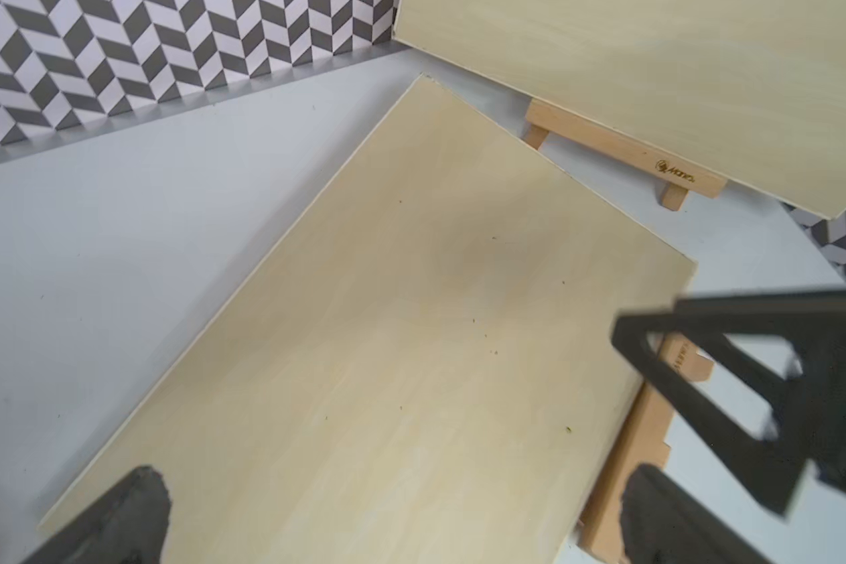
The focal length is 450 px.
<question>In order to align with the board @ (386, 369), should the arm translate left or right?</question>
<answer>right</answer>
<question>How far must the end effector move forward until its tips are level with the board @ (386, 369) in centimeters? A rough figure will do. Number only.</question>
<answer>24</answer>
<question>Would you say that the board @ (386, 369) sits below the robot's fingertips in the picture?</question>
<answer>no</answer>
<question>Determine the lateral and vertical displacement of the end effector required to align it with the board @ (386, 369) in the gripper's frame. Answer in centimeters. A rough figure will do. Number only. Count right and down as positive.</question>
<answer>[2, 16]</answer>
